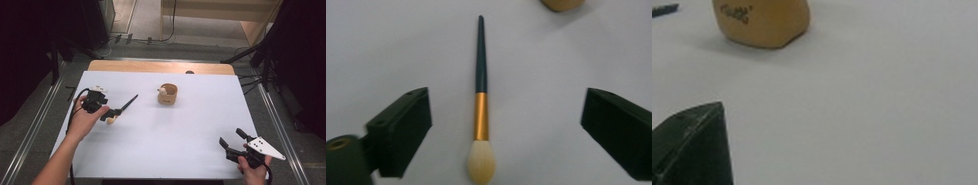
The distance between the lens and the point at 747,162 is 0.24 meters.
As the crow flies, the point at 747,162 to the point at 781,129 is 0.03 meters.
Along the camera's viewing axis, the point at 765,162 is 0.23 meters out.
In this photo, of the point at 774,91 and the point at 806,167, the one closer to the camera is the point at 806,167.
